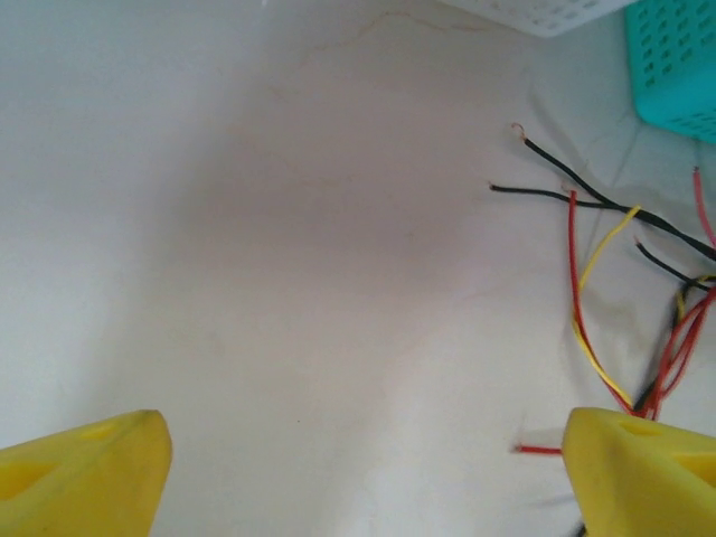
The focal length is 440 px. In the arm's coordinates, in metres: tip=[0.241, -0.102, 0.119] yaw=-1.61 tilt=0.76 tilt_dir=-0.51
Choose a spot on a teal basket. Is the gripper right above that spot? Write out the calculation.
Teal basket: at (669, 33)
Spot straight below the gripper: (270, 399)
Gap right in the image ≈ 0.239 m
Gap up in the image ≈ 0.218 m
Image right, in the arm's axes = (cos(yaw), sin(yaw)) = (cos(-1.61), sin(-1.61)) = (-0.039, -0.999)
Image up, in the arm's axes = (-sin(yaw), cos(yaw)) = (0.999, -0.039)
Move = gap right × image right + gap up × image up = 0.239 × (-0.039, -0.999) + 0.218 × (0.999, -0.039) = (0.208, -0.247) m
Goal = tip + move = (0.241, -0.102) + (0.208, -0.247) = (0.449, -0.349) m
Distance to move = √(0.208² + (-0.247)²) = 0.323 m
Lined up (within 0.02 m)? 0.323 ≥ 0.02, so no
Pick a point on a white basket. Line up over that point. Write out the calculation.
White basket: at (538, 17)
Spot straight below the gripper: (270, 399)
Gap right in the image ≈ 0.142 m
Gap up in the image ≈ 0.209 m
Image right, in the arm's axes = (cos(yaw), sin(yaw)) = (cos(-1.61), sin(-1.61)) = (-0.039, -0.999)
Image up, in the arm's axes = (-sin(yaw), cos(yaw)) = (0.999, -0.039)
Move = gap right × image right + gap up × image up = 0.142 × (-0.039, -0.999) + 0.209 × (0.999, -0.039) = (0.203, -0.150) m
Goal = tip + move = (0.241, -0.102) + (0.203, -0.150) = (0.444, -0.252) m
Distance to move = √(0.203² + (-0.150)²) = 0.252 m
Lined up to begin with (within 0.02 m)? 0.252 ≥ 0.02, so no
